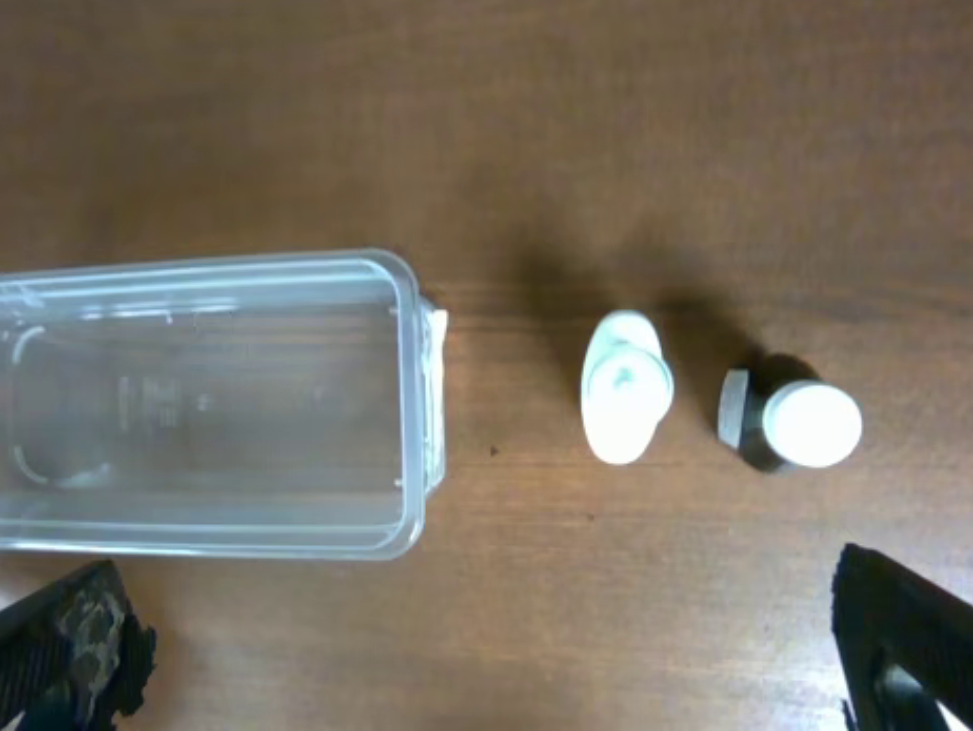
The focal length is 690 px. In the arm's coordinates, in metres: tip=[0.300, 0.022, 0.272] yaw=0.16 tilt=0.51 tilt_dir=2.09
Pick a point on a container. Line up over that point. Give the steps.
Container: at (167, 407)
Going straight down, the gripper lands at: (556, 435)
Offset right in the picture ≈ -0.238 m
Offset up in the picture ≈ 0.012 m
Picture right, in the arm's axes = (cos(yaw), sin(yaw)) = (cos(0.16), sin(0.16)) = (0.987, 0.159)
Picture up, in the arm's axes = (-sin(yaw), cos(yaw)) = (-0.159, 0.987)
Move = offset right × picture right + offset up × picture up = -0.238 × (0.987, 0.159) + 0.012 × (-0.159, 0.987) = (-0.237, -0.026) m
New position = tip + move = (0.300, 0.022) + (-0.237, -0.026) = (0.063, -0.004) m
Length of the move = √((-0.237)² + (-0.026)²) = 0.238 m
Lined up already (within 0.02 m)? 0.238 ≥ 0.02, so no
